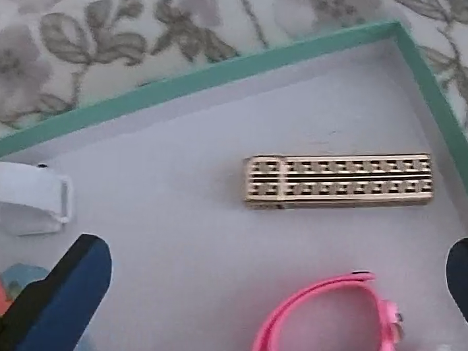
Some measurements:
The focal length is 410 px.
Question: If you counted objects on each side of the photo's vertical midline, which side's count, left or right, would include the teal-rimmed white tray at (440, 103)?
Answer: right

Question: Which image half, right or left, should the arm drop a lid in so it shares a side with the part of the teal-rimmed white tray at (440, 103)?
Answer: right

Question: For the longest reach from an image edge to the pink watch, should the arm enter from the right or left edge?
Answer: left

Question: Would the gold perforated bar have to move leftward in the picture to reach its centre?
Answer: yes

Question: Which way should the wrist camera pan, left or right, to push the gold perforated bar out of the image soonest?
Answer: left

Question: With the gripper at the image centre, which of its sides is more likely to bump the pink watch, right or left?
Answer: right

